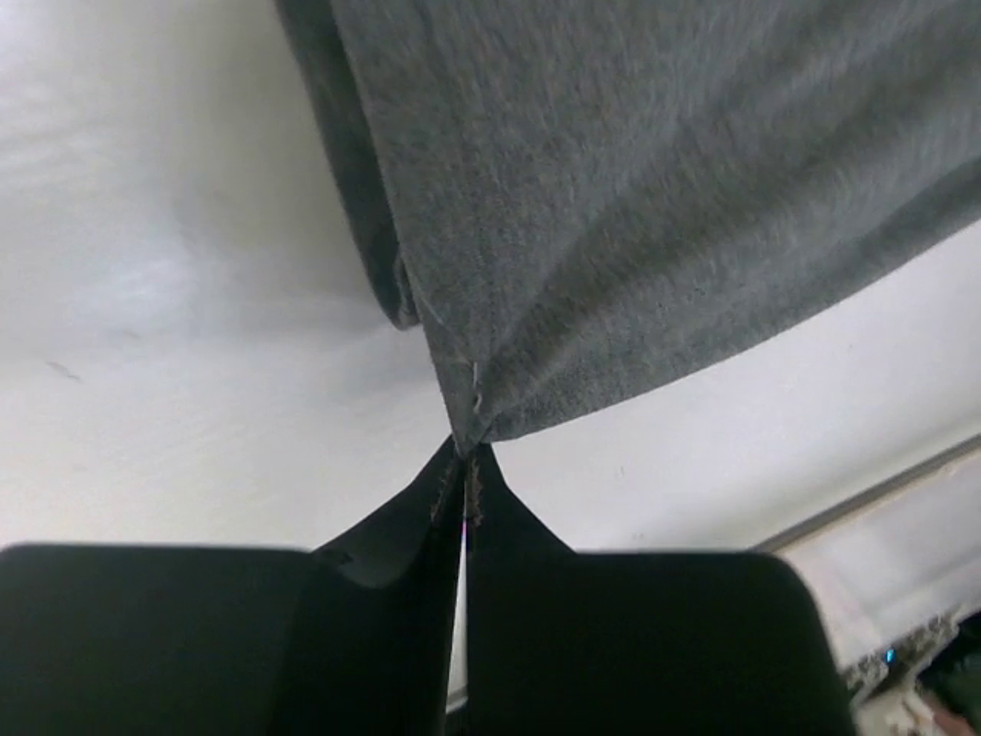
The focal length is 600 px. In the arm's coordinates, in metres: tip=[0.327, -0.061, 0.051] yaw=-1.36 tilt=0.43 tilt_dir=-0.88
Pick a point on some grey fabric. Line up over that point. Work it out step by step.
Grey fabric: at (635, 187)
Going straight down, the gripper lands at: (440, 392)
Gap right in the picture ≈ 0.064 m
Gap up in the picture ≈ 0.042 m
Picture right, in the arm's axes = (cos(yaw), sin(yaw)) = (cos(-1.36), sin(-1.36)) = (0.209, -0.978)
Picture up, in the arm's axes = (-sin(yaw), cos(yaw)) = (0.978, 0.209)
Move = gap right × picture right + gap up × picture up = 0.064 × (0.209, -0.978) + 0.042 × (0.978, 0.209) = (0.054, -0.054) m
New position = tip + move = (0.327, -0.061) + (0.054, -0.054) = (0.381, -0.115) m
Length of the move = √(0.054² + (-0.054)²) = 0.076 m
Lined up already (within 0.02 m)? 0.076 ≥ 0.02, so no
